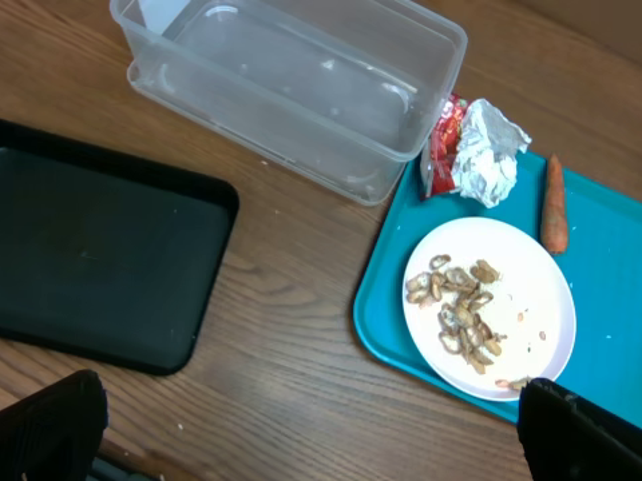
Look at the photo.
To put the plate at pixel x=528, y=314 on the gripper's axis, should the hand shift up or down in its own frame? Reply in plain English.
Shift down.

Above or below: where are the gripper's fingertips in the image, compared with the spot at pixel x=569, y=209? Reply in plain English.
The gripper's fingertips appear below the spot at pixel x=569, y=209 in the image.

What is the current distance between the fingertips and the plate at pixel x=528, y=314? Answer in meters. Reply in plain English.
It measures 0.421 m.

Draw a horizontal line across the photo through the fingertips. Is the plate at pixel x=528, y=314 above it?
Yes.

